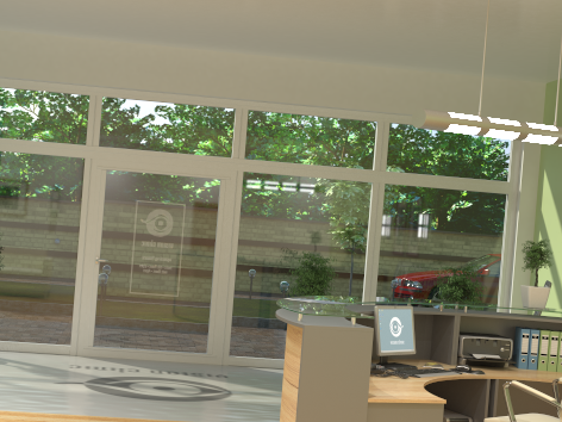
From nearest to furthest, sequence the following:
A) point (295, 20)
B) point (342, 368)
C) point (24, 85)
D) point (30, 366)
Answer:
point (342, 368)
point (295, 20)
point (30, 366)
point (24, 85)

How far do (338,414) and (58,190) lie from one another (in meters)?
6.97

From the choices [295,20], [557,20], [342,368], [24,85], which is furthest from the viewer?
[24,85]

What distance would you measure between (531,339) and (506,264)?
4958 mm

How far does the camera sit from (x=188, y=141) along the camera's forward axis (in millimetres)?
11890

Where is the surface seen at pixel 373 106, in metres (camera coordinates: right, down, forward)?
(1.04, -1.18, 12.07)

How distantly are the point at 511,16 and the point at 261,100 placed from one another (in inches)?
142

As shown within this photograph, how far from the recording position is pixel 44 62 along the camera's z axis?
11539 mm

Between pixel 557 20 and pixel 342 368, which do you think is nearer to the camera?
pixel 342 368

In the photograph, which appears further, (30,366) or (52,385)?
(30,366)

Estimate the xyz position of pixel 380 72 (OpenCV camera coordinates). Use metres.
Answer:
(1.12, -1.57, 12.08)

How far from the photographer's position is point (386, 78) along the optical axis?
39.7 feet

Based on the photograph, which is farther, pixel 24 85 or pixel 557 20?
pixel 24 85

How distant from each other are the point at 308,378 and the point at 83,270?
22.2 feet

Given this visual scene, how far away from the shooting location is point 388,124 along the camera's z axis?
1220cm

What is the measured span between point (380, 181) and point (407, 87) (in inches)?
43.7

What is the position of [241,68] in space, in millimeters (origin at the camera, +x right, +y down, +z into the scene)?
(-449, -1589, 11855)

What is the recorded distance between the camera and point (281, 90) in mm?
11915

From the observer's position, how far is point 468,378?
6.83 meters

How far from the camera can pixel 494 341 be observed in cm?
748

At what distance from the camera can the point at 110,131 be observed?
463 inches

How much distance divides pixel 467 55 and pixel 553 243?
7.80 ft

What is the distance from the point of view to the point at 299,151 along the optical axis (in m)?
12.1
